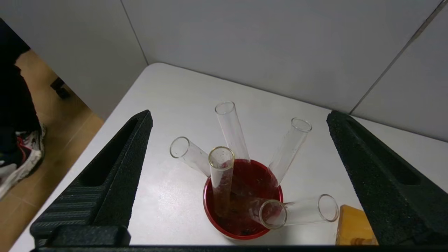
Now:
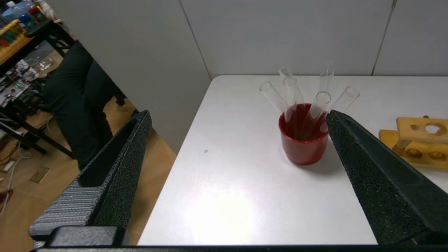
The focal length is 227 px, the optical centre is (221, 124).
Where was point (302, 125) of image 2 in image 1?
[242, 185]
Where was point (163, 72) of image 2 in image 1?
[82, 38]
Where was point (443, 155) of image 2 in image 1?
out of view
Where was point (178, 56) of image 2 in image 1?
[100, 21]
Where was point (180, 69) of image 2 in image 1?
[104, 40]
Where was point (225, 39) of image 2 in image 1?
[165, 16]
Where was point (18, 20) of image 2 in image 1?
out of view
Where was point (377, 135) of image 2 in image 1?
[336, 207]
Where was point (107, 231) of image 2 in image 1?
on the gripper
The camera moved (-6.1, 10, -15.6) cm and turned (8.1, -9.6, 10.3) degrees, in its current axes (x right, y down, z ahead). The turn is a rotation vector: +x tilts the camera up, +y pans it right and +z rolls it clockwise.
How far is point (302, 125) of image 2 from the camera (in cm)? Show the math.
Same point in image 1: (242, 185)
Lens distortion: small
Without the rotation = (242, 185) rotated by (-8.1, 9.6, -10.3) degrees = (298, 215)
Disparity in y = 215 − 125 = 90 px
Pixels from centre = 215 − 124 = 91 px
Depth = (focal length × move down − pixels from centre × move ahead) ÷ disparity = (227 × 10 − 91 × (-15.6)) ÷ 90 = (2270 − (-1419.6)) ÷ 90 = 3689.6 ÷ 90 = 41.0 cm
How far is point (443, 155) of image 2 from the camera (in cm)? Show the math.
Same point in image 1: out of view, so can't triangulate
Depth by eye ≈ 35.4 cm
